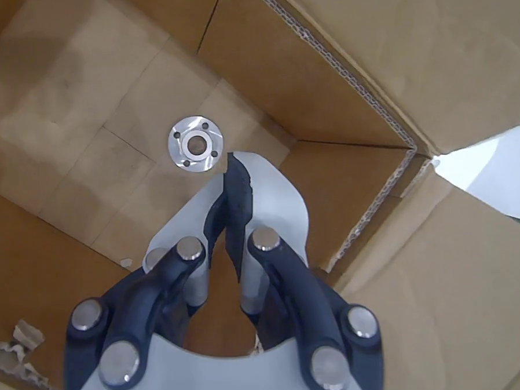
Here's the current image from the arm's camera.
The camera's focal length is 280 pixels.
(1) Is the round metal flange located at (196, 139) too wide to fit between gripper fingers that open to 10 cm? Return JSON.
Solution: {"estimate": false}
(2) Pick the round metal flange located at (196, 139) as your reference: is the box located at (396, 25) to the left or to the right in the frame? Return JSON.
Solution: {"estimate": "right"}
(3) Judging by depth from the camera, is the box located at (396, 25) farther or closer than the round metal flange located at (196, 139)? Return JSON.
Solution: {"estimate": "closer"}
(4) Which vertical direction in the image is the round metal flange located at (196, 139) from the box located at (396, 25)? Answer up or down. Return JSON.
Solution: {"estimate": "down"}
